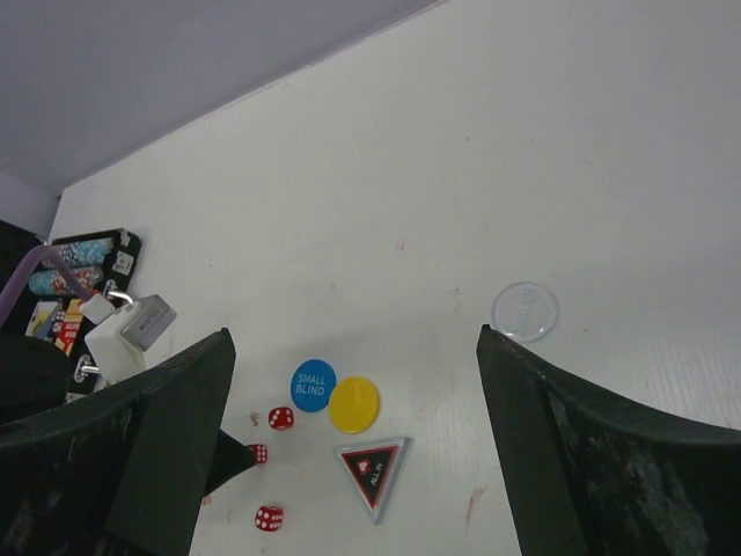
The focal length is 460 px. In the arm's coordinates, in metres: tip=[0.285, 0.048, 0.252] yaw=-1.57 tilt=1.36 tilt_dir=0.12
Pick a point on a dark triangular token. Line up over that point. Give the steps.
Dark triangular token: pixel (372, 463)
Going straight down, the gripper lands at: (517, 429)
Offset right in the image ≈ -0.119 m
Offset up in the image ≈ -0.019 m
Image right, in the arm's axes = (cos(yaw), sin(yaw)) = (cos(-1.57), sin(-1.57)) = (0.001, -1.000)
Image up, in the arm's axes = (-sin(yaw), cos(yaw)) = (1.000, 0.001)
Move = offset right · image right + offset up · image up = -0.119 · (0.001, -1.000) + (-0.019) · (1.000, 0.001) = (-0.019, 0.119) m
New position = tip + move = (0.285, 0.048) + (-0.019, 0.119) = (0.266, 0.167) m
Length of the move = √((-0.019)² + 0.119²) = 0.121 m
Already lined up (within 0.02 m)? 0.121 ≥ 0.02, so no
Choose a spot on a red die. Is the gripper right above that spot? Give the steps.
Red die: pixel (269, 520)
Going straight down, the gripper lands at: (517, 429)
Offset right in the image ≈ -0.223 m
Offset up in the image ≈ -0.063 m
Image right, in the arm's axes = (cos(yaw), sin(yaw)) = (cos(-1.57), sin(-1.57)) = (0.001, -1.000)
Image up, in the arm's axes = (-sin(yaw), cos(yaw)) = (1.000, 0.001)
Move = offset right · image right + offset up · image up = -0.223 · (0.001, -1.000) + (-0.063) · (1.000, 0.001) = (-0.063, 0.223) m
New position = tip + move = (0.285, 0.048) + (-0.063, 0.223) = (0.222, 0.271) m
Length of the move = √((-0.063)² + 0.223²) = 0.232 m
Lined up (within 0.02 m)? 0.232 ≥ 0.02, so no
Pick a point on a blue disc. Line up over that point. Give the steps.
Blue disc: pixel (315, 381)
Going straight down, the gripper lands at: (517, 429)
Offset right in the image ≈ -0.181 m
Offset up in the image ≈ 0.057 m
Image right, in the arm's axes = (cos(yaw), sin(yaw)) = (cos(-1.57), sin(-1.57)) = (0.001, -1.000)
Image up, in the arm's axes = (-sin(yaw), cos(yaw)) = (1.000, 0.001)
Move = offset right · image right + offset up · image up = -0.181 · (0.001, -1.000) + 0.057 · (1.000, 0.001) = (0.057, 0.181) m
New position = tip + move = (0.285, 0.048) + (0.057, 0.181) = (0.342, 0.229) m
Length of the move = √(0.057² + 0.181²) = 0.190 m
Already lined up (within 0.02 m)? 0.190 ≥ 0.02, so no
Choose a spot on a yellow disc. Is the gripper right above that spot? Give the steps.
Yellow disc: pixel (353, 402)
Going straight down, the gripper lands at: (517, 429)
Offset right in the image ≈ -0.139 m
Offset up in the image ≈ 0.033 m
Image right, in the arm's axes = (cos(yaw), sin(yaw)) = (cos(-1.57), sin(-1.57)) = (0.001, -1.000)
Image up, in the arm's axes = (-sin(yaw), cos(yaw)) = (1.000, 0.001)
Move = offset right · image right + offset up · image up = -0.139 · (0.001, -1.000) + 0.033 · (1.000, 0.001) = (0.033, 0.139) m
New position = tip + move = (0.285, 0.048) + (0.033, 0.139) = (0.318, 0.187) m
Length of the move = √(0.033² + 0.139²) = 0.143 m
Lined up (within 0.02 m)? 0.143 ≥ 0.02, so no
